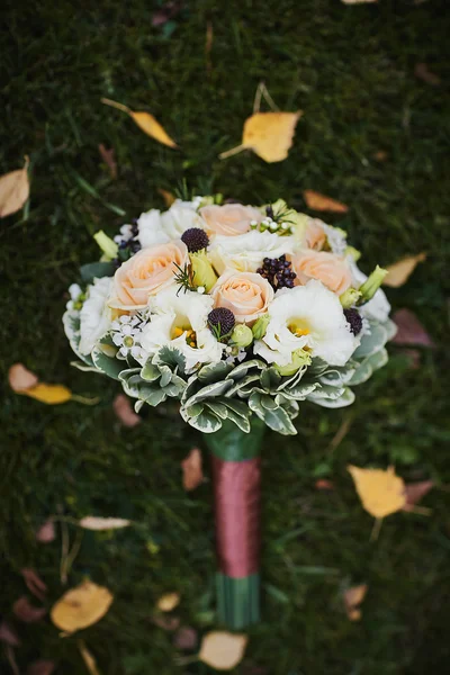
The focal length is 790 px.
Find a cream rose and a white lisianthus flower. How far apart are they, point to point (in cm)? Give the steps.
Cream rose: at (146, 275), depth ≈ 55.3 cm
White lisianthus flower: at (306, 326), depth ≈ 55.5 cm
Offset in the image plane ≈ 11.8 cm
Depth offset = 55.5 − 55.3 = 0.2 cm
Straight-line distance = √(offset in the image plane² + depth offset²) = √(11.8² + 0.2²) = 11.8 cm
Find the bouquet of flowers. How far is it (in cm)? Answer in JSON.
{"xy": [230, 340], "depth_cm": 54.4}
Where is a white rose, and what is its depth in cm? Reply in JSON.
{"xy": [248, 250], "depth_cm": 56.0}
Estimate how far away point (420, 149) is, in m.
0.72
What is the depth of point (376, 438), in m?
0.79
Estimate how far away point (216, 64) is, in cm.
69.7
